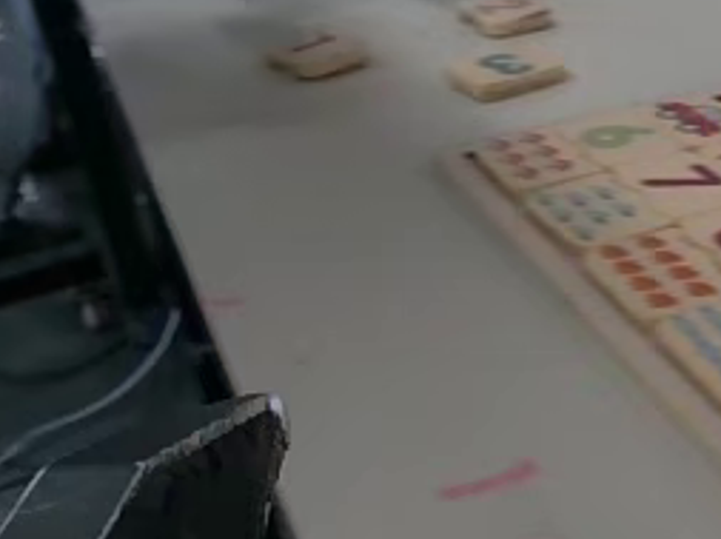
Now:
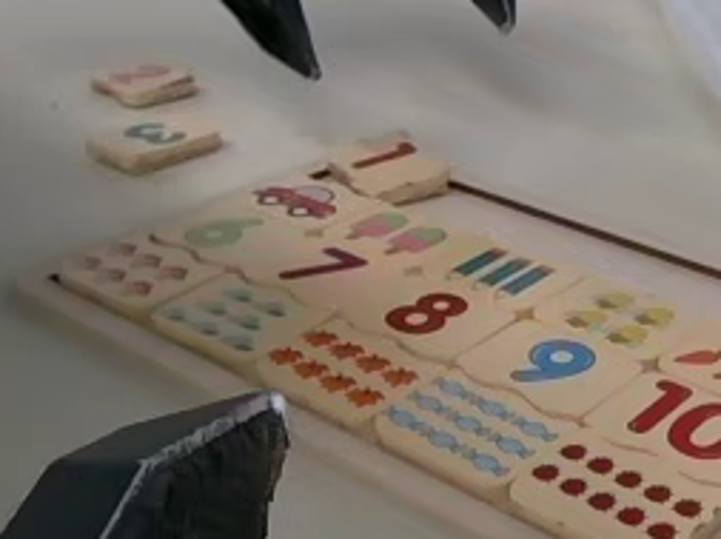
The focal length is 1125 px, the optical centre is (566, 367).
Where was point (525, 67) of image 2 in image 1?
out of view
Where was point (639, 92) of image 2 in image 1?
out of view
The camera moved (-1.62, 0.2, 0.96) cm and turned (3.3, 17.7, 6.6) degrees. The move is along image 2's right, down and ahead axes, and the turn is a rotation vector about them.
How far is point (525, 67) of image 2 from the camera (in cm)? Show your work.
Match in image 1: out of view, so can't triangulate
Estimated depth ~ 44.7 cm
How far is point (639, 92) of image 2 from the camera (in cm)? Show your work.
Match in image 1: out of view, so can't triangulate
Estimated depth ~ 42.3 cm
